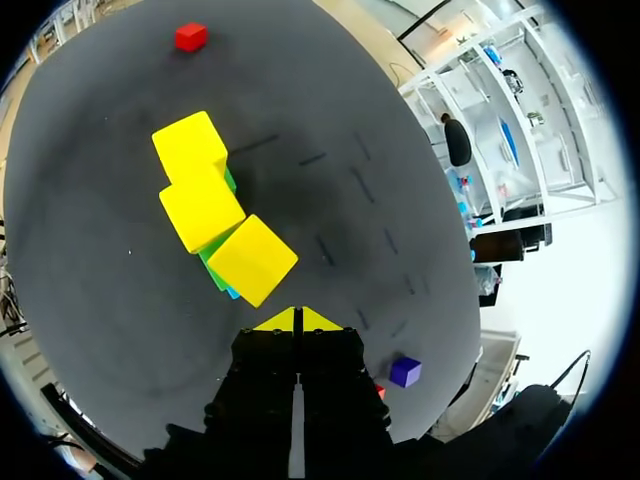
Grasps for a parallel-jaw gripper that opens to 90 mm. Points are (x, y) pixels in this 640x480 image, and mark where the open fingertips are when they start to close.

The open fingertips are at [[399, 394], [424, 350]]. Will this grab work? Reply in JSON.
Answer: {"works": false, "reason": "misses"}

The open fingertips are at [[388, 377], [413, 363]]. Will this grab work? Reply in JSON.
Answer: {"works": true}

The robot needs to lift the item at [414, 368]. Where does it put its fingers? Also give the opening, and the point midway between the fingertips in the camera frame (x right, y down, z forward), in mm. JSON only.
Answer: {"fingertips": [[389, 393], [415, 346]], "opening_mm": 79, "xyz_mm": [138, 195, 227]}

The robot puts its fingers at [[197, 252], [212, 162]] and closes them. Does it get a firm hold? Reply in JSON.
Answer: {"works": false, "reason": "too_narrow"}

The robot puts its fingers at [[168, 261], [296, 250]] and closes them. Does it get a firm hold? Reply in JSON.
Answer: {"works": true}

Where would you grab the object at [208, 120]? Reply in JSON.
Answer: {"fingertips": [[169, 246], [245, 196]]}

